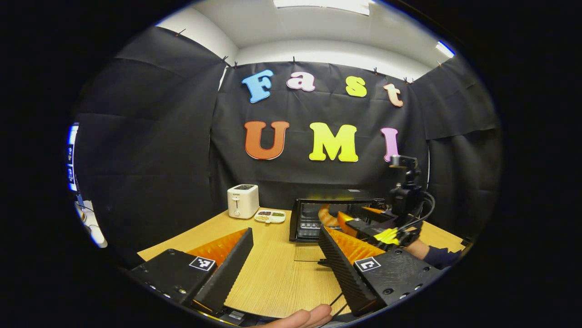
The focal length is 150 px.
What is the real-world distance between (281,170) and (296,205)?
0.483m

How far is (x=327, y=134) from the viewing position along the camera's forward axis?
891mm

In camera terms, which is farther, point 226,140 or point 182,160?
point 226,140

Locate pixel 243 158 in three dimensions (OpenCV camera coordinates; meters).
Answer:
(-0.288, -0.059, 0.904)

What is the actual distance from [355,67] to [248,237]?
1.597m

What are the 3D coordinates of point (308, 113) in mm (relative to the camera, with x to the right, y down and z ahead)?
(131, -407, 916)

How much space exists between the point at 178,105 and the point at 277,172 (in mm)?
802

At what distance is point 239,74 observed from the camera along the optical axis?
94.7 centimetres

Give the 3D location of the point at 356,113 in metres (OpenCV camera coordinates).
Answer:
(0.494, -0.437, 0.908)

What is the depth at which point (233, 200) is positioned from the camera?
590 mm

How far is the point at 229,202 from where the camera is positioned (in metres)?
0.594

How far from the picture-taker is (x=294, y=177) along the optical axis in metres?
0.879

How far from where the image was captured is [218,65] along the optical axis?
80.7cm

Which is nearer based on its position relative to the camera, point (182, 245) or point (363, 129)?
point (182, 245)

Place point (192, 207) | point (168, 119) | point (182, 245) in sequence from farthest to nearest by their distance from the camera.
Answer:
1. point (192, 207)
2. point (168, 119)
3. point (182, 245)

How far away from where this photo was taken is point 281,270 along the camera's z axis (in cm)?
28.2

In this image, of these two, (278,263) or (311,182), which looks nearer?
(278,263)

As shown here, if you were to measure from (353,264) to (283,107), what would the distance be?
39.96 inches

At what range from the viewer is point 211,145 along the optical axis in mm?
909

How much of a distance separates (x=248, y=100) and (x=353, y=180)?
94.7cm

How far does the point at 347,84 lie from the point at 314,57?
0.475 metres

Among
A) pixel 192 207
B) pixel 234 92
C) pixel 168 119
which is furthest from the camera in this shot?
pixel 234 92

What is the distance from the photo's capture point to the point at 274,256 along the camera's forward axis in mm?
346
